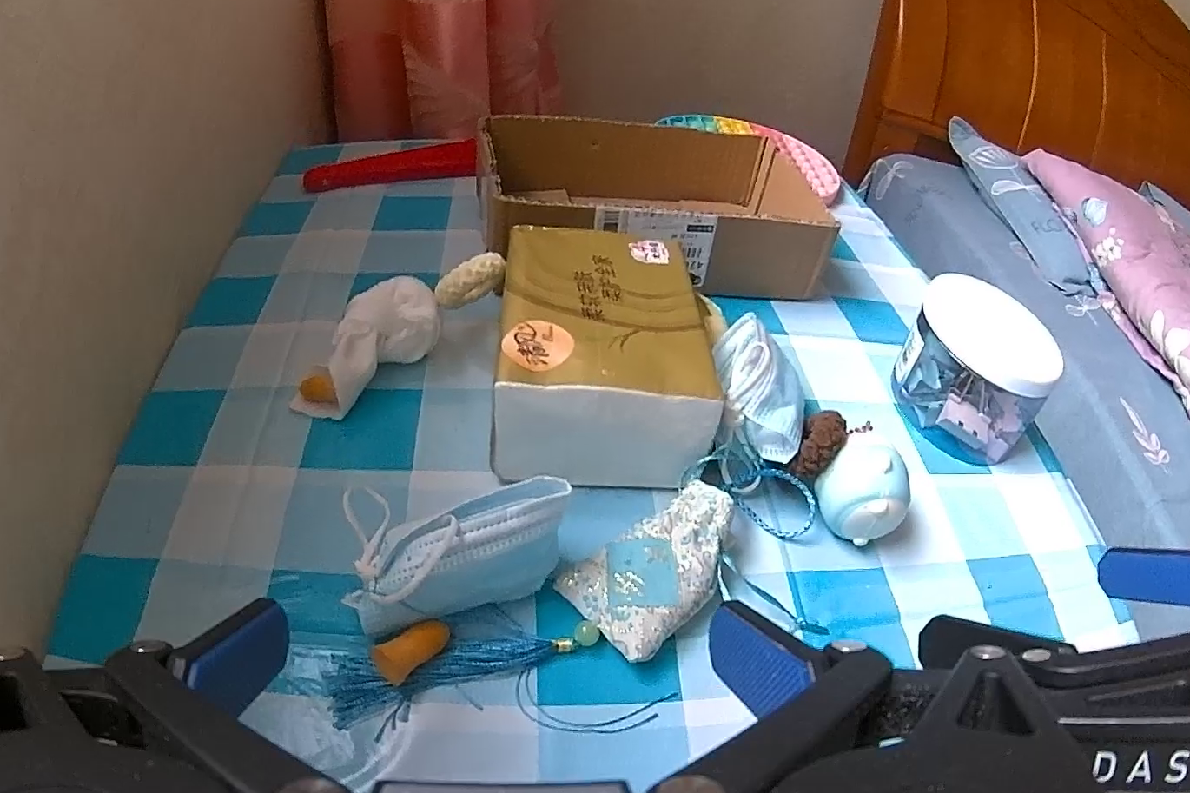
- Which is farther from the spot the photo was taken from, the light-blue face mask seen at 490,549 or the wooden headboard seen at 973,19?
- The wooden headboard
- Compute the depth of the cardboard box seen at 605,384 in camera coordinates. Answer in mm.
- 253 mm
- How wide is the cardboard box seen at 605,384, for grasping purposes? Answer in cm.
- 9.1 cm
